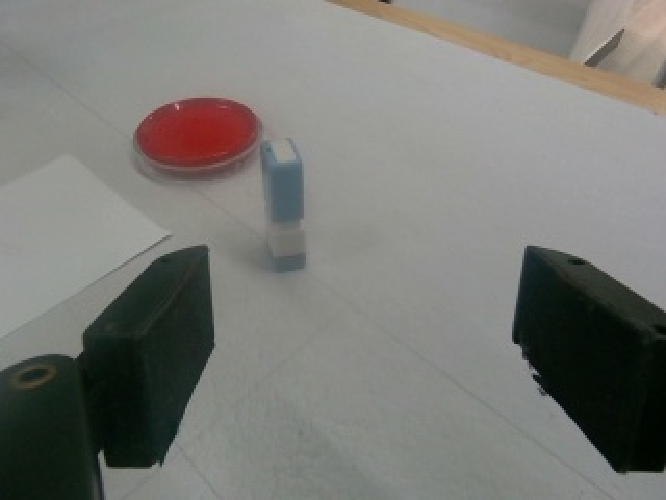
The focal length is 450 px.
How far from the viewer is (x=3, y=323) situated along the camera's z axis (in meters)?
0.195

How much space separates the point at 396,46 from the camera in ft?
1.360

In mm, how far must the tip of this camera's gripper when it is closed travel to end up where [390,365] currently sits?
87

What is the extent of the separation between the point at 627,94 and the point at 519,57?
4.20 inches

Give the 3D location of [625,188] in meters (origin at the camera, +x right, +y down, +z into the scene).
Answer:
(0.176, -0.037, 0.274)

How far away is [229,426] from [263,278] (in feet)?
0.237

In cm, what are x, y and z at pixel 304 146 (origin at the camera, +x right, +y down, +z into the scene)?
(-1.9, -6.8, 29.7)

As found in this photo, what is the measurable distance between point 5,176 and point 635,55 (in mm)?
2343

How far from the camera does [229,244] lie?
232 mm

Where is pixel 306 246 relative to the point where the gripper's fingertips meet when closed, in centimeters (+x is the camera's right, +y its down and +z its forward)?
(-2.0, -0.8, 12.0)

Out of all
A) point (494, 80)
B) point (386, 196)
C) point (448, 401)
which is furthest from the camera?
point (494, 80)

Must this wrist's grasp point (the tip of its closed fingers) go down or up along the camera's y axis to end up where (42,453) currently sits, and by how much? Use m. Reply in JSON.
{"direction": "down", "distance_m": 0.017}

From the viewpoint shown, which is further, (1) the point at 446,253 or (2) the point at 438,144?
(2) the point at 438,144

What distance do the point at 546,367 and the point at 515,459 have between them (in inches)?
3.60

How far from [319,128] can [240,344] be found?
177mm

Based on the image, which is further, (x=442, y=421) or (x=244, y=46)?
(x=244, y=46)

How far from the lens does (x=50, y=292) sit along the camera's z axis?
0.681ft

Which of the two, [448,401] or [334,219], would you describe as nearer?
[448,401]

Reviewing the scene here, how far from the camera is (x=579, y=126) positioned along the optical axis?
1.060 ft

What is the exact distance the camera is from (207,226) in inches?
9.52

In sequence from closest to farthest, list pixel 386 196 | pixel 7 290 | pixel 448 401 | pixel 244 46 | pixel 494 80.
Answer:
pixel 448 401 < pixel 7 290 < pixel 386 196 < pixel 494 80 < pixel 244 46

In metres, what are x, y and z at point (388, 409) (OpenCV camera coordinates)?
(0.021, 0.061, 0.174)

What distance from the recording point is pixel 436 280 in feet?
0.721

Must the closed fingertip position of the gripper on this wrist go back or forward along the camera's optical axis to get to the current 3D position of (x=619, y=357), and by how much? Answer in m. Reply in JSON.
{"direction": "back", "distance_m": 0.040}

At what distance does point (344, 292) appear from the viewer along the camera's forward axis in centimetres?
21.3

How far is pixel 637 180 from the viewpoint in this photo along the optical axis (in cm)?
28.1

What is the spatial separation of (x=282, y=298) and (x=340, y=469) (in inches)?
3.11
